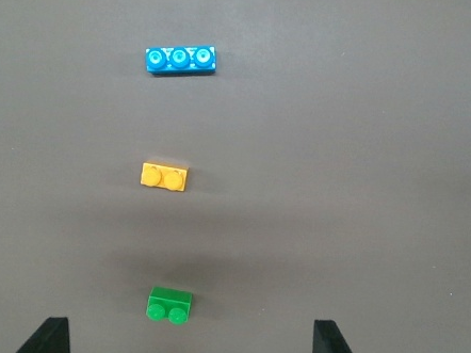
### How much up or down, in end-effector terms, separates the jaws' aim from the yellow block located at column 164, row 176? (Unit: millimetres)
19 up

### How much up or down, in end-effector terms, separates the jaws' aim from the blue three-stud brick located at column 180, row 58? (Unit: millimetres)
180 up

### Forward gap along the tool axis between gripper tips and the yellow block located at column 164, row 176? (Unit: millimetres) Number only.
419

